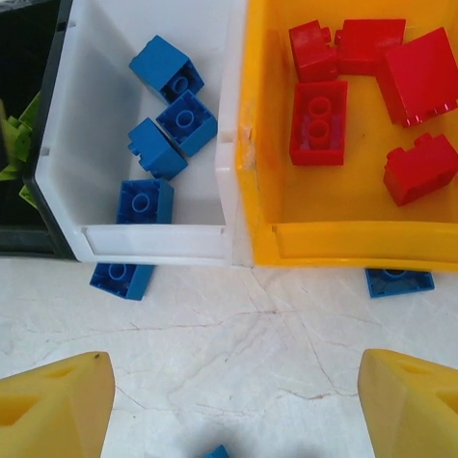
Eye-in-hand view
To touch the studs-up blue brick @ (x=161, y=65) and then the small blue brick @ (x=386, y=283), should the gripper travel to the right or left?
right
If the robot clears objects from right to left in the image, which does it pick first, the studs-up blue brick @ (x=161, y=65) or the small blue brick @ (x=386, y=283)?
the small blue brick
